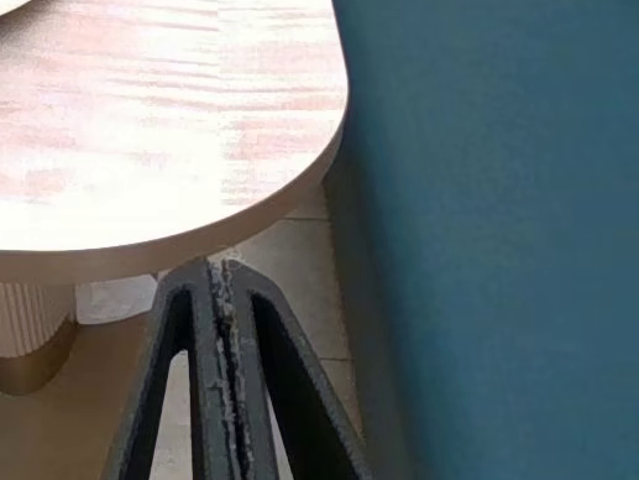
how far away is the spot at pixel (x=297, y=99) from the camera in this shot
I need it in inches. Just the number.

17

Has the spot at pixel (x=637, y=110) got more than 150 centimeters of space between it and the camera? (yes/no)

no

